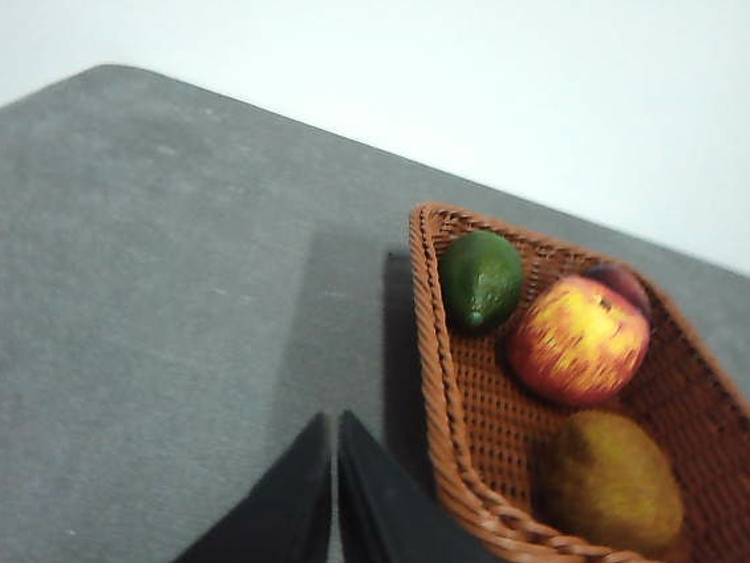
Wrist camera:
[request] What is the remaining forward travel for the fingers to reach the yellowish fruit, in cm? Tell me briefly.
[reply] Roughly 10.8 cm.
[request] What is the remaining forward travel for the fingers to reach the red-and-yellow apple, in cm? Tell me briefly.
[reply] Roughly 19.3 cm.
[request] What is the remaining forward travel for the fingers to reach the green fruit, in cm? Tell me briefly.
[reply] Roughly 24.8 cm.
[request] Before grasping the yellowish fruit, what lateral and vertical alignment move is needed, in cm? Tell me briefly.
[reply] About 11.7 cm right and 9.8 cm down.
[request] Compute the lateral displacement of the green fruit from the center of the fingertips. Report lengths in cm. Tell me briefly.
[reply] Maybe 9.0 cm right.
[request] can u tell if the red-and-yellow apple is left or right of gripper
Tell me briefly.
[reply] Right, I think.
